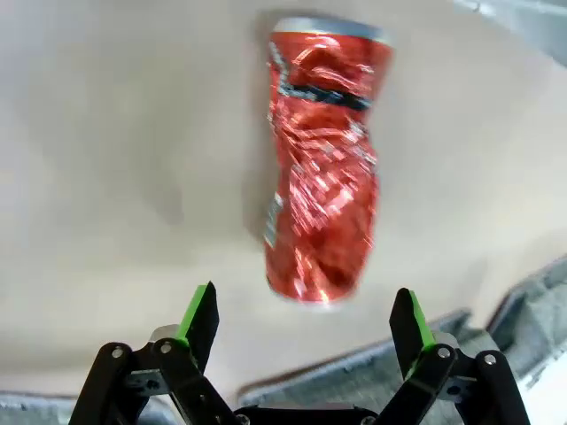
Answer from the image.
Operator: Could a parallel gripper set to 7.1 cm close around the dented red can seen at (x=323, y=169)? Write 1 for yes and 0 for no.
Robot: 1
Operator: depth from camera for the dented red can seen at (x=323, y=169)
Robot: approximately 122 mm
